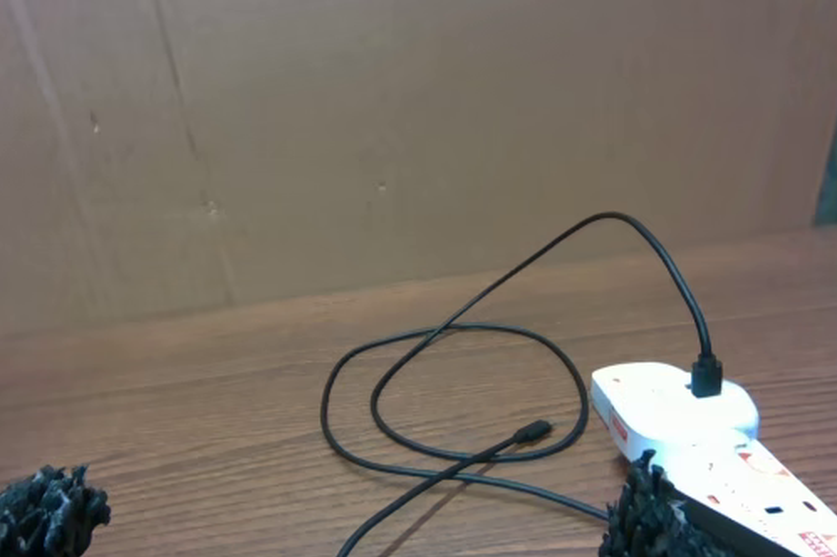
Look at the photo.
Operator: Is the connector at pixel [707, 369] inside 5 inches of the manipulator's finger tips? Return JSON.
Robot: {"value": false}
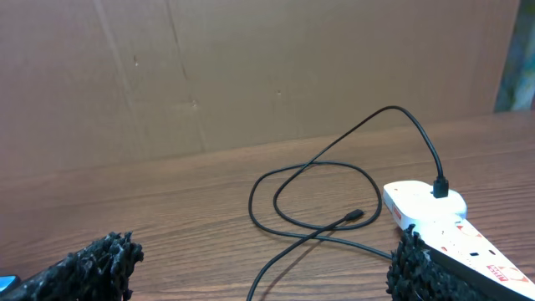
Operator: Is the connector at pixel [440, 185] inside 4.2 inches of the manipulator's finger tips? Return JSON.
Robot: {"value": false}
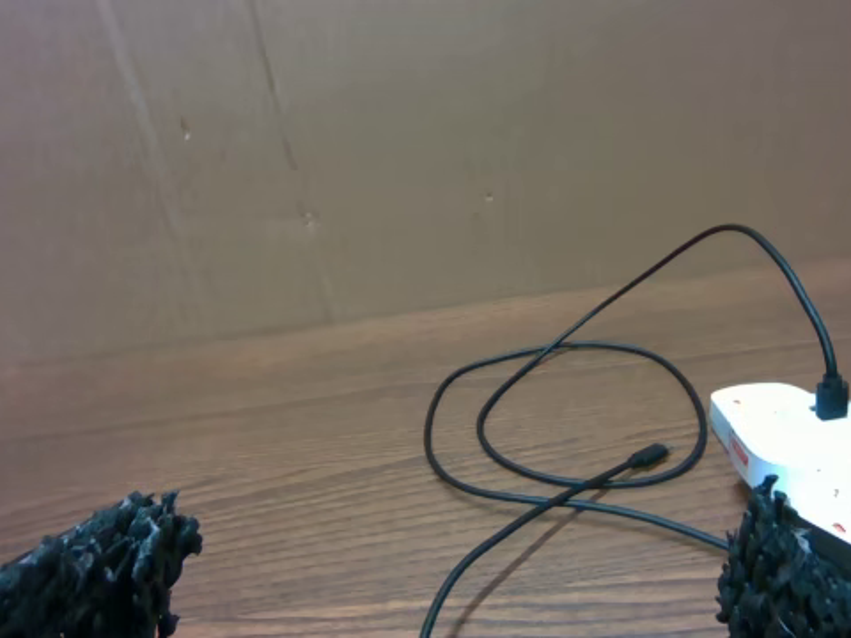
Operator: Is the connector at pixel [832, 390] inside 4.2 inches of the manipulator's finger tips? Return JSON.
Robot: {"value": false}
